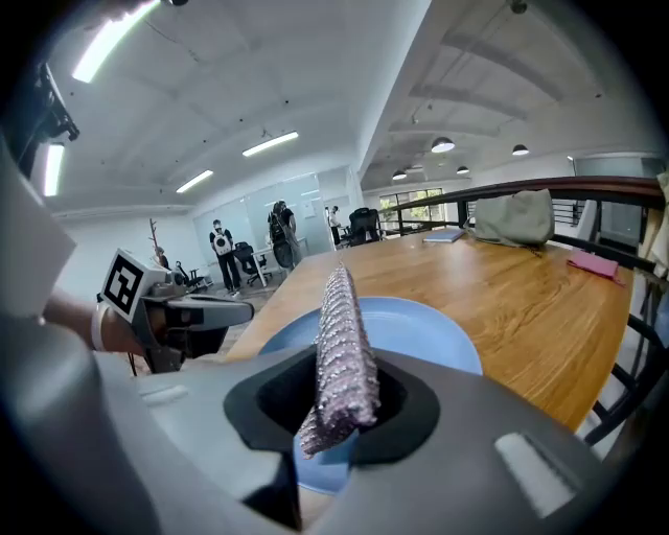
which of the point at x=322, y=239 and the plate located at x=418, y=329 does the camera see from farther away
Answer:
the point at x=322, y=239
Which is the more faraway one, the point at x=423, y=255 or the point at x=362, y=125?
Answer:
I'd go with the point at x=362, y=125.
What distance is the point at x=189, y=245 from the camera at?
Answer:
Estimated at 3.67 m.
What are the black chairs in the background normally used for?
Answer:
Sitting on
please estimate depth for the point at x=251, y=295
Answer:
2.68 m.
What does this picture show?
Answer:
A wide-angle view from a gripper holding a shiny, textured pinkish-silver object near a wooden table in a bright room, with people and office chairs in the background.
